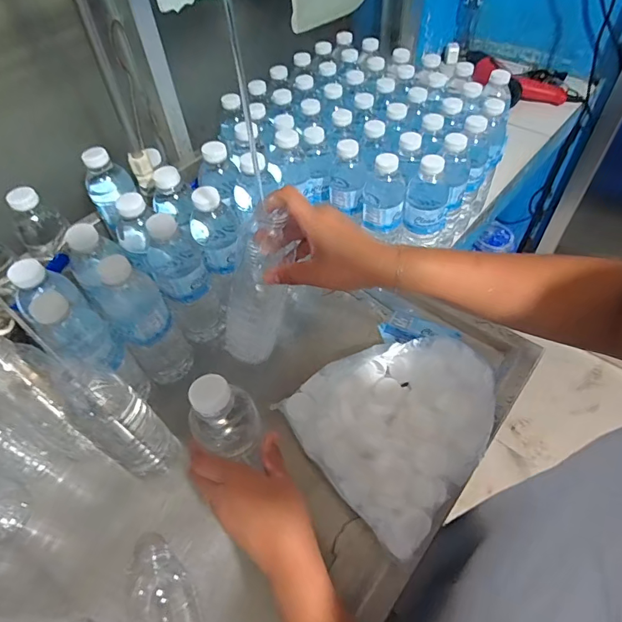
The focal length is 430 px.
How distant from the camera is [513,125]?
3.169ft

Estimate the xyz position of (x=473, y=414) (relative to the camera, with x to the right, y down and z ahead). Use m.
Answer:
(0.172, 0.110, 0.452)

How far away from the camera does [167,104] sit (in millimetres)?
687

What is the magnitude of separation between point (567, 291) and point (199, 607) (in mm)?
460

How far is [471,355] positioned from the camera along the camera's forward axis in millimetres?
491

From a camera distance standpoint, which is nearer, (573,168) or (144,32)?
(144,32)

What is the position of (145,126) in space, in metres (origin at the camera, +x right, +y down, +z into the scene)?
(-0.270, -0.300, 0.697)

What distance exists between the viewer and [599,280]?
1.186ft

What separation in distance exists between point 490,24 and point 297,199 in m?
1.117

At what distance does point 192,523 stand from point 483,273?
40.6 cm

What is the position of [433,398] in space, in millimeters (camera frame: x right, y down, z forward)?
(135, 96, 469)

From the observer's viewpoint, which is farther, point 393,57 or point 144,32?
point 393,57

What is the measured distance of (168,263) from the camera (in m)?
0.514

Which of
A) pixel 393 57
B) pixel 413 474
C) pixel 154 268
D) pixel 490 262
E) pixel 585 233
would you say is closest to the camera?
pixel 490 262

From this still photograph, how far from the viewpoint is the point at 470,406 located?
1.489 feet

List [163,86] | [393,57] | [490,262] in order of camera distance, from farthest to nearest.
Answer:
[393,57] > [163,86] > [490,262]

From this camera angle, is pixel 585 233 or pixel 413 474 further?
pixel 585 233

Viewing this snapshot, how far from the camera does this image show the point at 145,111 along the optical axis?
68.4 centimetres

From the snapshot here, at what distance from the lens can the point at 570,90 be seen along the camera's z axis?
1.018 metres

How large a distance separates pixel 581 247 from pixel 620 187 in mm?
278

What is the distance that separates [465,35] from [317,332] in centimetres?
105.0

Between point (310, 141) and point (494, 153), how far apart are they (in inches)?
11.78

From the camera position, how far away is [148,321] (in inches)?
18.39
